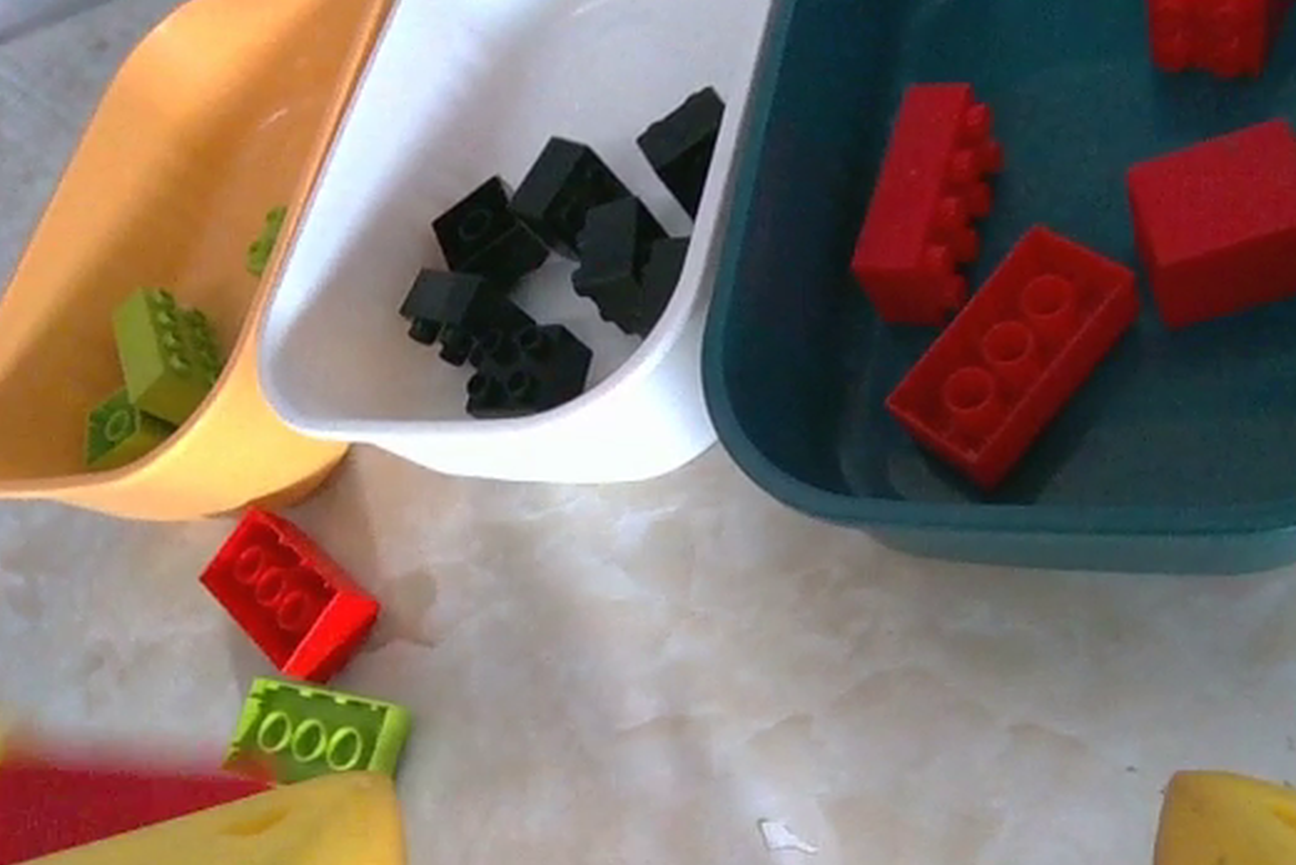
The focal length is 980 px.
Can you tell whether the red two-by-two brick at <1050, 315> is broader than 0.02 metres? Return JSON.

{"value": true}

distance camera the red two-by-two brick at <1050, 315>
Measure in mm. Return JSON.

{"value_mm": 249}

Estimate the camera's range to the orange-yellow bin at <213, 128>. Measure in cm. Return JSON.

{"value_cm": 46.7}

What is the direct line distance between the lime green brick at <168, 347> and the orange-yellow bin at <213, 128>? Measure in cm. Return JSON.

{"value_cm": 13.8}

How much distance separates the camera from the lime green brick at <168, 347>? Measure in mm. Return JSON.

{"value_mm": 393}

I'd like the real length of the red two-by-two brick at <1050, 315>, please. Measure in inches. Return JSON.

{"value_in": 2.6}

